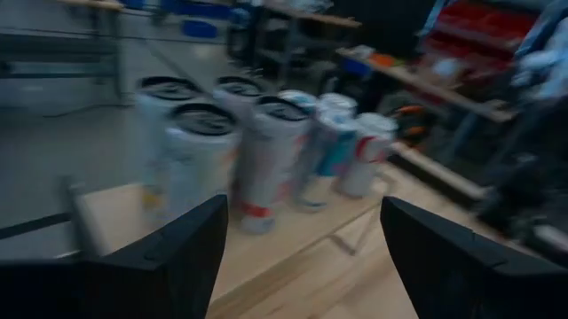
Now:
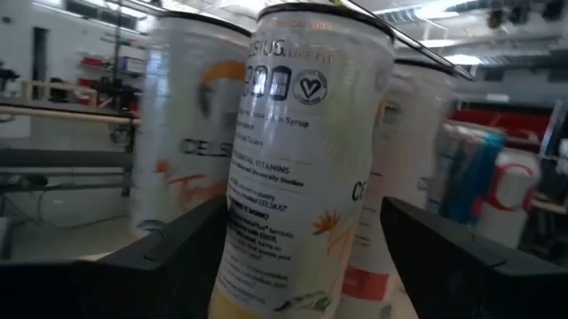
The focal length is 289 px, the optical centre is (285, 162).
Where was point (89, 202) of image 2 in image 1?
[64, 92]
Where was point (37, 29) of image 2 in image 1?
out of view
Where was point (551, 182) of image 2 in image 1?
[508, 94]
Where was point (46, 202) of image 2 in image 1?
[15, 89]
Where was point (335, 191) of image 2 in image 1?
[225, 188]
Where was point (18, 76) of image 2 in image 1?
out of view
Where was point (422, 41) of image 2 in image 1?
out of view
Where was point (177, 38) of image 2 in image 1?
[151, 107]
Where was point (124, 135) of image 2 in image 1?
[87, 16]
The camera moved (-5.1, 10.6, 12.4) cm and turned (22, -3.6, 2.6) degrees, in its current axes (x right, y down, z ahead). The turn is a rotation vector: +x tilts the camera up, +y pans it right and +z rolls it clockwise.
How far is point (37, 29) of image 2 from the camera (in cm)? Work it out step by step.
Match in image 1: out of view, so can't triangulate
Depth ≈ 349.2 cm
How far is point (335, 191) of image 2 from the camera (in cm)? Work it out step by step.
Match in image 1: (225, 188)
Lens distortion: small
With the camera's turn undone = (225, 188) rotated by (-22, 3.6, -2.6) degrees = (242, 312)
Shift in y = 312 - 191 = 121 px
Pixels from centre = 312 - 162 = 150 px
Depth = (focal length · move down - pixels from centre · move ahead) / shift = (289 · 10.6 - 150 · 12.4) / 121 = (3063.4 - 1860) / 121 = 1203.4 / 121 = 9.9 cm
